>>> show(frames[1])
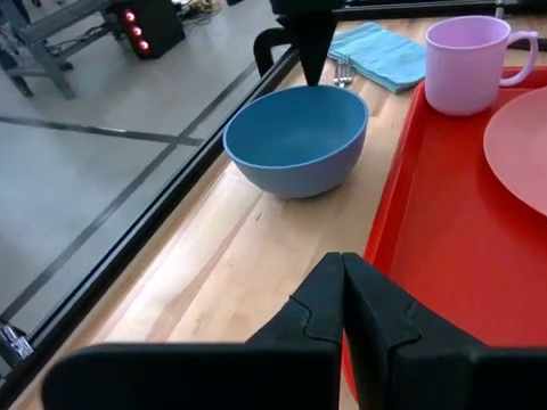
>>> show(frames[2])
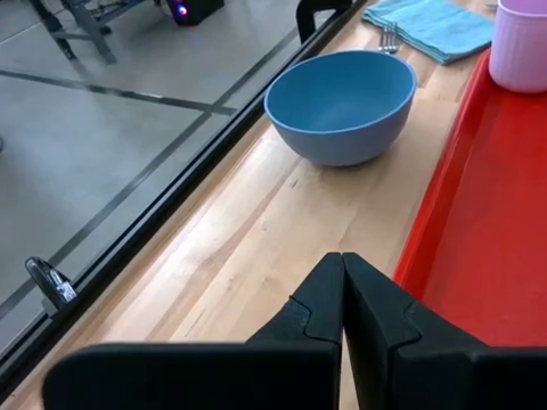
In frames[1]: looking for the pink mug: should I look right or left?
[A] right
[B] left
A
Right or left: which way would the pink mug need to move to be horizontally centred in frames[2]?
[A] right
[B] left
B
